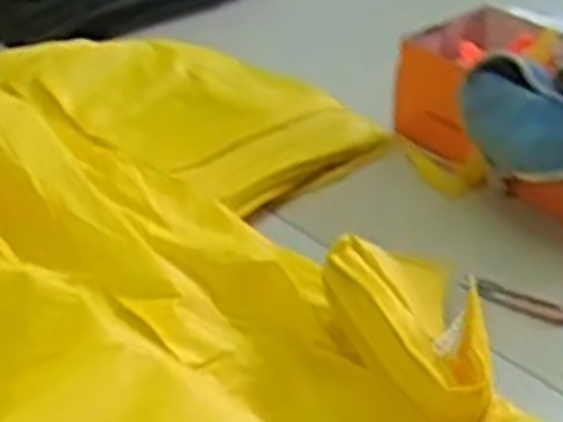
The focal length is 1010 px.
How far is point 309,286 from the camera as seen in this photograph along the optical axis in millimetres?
869

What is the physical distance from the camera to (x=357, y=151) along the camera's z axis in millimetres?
1107

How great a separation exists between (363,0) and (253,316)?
1051mm

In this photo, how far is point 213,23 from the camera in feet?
5.012

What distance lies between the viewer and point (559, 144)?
3.058 feet

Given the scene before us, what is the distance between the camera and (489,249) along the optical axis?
1056mm

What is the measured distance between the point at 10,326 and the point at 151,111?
1.462ft

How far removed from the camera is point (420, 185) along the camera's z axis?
108.4 centimetres

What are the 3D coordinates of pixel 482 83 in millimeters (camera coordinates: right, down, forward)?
(199, -127, 996)

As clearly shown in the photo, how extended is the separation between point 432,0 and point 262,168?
88.6 cm

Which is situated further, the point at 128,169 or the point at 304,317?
the point at 128,169

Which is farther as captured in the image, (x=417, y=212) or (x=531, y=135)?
(x=417, y=212)

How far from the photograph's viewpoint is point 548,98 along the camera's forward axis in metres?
0.979

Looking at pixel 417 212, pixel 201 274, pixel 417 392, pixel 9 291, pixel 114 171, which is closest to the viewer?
pixel 417 392

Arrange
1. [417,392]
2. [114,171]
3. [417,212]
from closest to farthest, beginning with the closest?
[417,392] → [114,171] → [417,212]

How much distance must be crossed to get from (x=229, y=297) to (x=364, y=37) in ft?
3.381

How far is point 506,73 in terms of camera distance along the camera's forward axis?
1.006m

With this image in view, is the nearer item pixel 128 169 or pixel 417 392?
pixel 417 392

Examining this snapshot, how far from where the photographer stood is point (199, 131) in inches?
44.14

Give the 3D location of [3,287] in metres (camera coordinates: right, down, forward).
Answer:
(-0.210, 0.058, 0.780)

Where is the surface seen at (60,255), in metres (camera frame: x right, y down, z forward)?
(-0.181, 0.036, 0.840)

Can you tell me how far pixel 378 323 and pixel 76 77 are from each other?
585 mm

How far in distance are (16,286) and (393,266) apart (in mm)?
306
